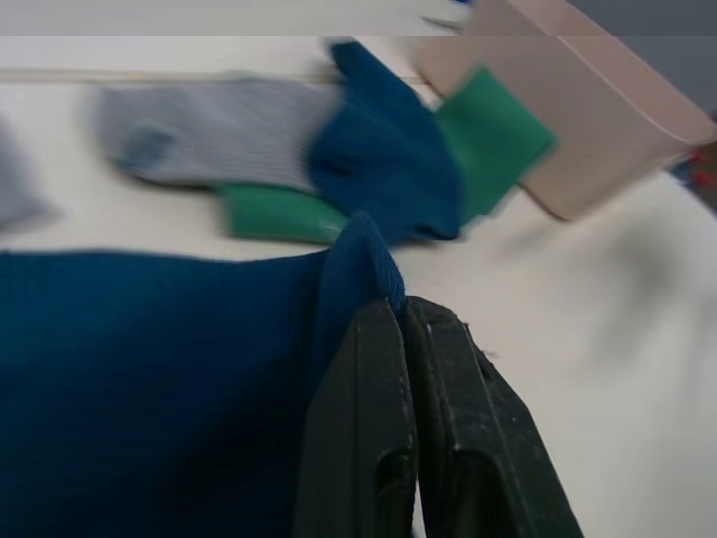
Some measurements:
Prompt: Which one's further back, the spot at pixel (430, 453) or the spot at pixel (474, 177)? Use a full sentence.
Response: Of the spot at pixel (430, 453) and the spot at pixel (474, 177), the one sitting further away is the spot at pixel (474, 177).

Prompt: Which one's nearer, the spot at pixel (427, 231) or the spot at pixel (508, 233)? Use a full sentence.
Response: The spot at pixel (427, 231) and the spot at pixel (508, 233) differ in depth, and the closer of them is the spot at pixel (427, 231).

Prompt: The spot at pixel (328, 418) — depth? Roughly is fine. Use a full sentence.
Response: The depth of the spot at pixel (328, 418) is 6 cm.

